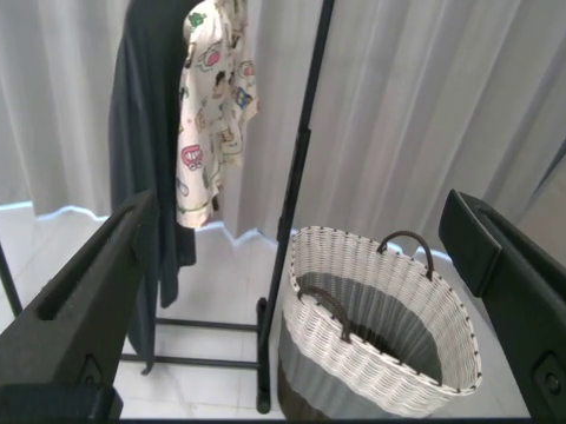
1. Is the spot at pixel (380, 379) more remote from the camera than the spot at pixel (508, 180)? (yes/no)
No
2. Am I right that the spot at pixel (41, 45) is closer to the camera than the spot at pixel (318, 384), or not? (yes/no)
No
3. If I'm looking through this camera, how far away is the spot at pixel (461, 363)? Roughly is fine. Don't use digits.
Seventy-eight centimetres
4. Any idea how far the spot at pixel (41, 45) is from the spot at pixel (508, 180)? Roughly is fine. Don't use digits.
One hundred eighty-four centimetres
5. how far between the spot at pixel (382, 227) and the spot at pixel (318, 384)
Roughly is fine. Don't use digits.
Ninety-seven centimetres
